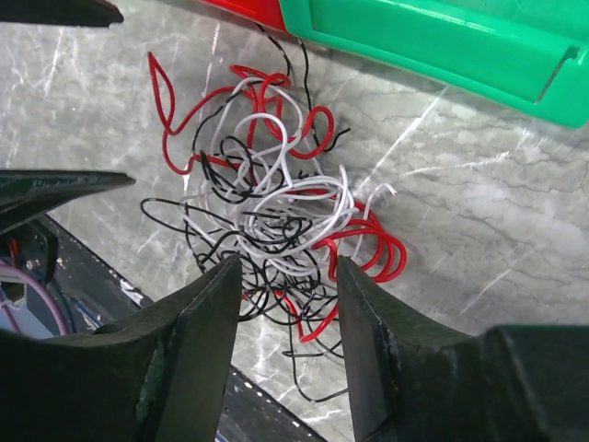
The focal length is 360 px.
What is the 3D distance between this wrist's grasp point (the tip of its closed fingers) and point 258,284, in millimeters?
88

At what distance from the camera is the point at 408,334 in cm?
7.1

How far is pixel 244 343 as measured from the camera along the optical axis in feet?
0.813

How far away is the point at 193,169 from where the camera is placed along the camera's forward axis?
0.811ft

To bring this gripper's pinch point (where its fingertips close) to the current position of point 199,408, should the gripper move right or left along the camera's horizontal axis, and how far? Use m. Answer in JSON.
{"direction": "left", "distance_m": 0.020}

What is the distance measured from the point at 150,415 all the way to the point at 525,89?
0.446ft

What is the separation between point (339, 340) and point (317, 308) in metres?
0.021

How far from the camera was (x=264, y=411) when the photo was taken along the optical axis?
24.7 cm

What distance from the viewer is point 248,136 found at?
0.207 meters

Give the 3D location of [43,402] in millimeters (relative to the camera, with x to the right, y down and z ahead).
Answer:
(-30, 21, 41)

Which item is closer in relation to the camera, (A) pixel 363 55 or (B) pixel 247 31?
(A) pixel 363 55

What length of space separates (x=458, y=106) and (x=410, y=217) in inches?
2.14

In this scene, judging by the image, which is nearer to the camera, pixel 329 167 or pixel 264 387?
pixel 329 167

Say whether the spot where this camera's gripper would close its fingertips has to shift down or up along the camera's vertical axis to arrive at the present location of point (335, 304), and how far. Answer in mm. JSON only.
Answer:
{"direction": "down", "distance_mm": 30}

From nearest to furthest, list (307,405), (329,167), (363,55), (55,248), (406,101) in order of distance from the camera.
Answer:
1. (363,55)
2. (406,101)
3. (329,167)
4. (307,405)
5. (55,248)

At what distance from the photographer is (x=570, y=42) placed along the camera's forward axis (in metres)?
0.100

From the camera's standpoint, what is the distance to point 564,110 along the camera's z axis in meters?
0.112

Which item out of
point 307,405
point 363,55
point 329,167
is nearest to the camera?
point 363,55

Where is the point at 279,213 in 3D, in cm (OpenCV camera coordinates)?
(-1.2, -0.3, 19.7)

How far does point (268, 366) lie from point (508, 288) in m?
0.155

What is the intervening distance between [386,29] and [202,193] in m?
0.160

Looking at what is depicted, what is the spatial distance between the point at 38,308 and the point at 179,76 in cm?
32.8

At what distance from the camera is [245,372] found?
0.252 metres

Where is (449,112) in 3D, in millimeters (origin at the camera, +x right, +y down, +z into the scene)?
(66, -47, 160)

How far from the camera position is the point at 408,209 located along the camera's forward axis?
0.176m

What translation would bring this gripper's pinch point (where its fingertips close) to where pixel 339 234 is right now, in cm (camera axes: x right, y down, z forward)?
(2.4, -1.1, 2.9)

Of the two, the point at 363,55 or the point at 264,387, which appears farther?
the point at 264,387
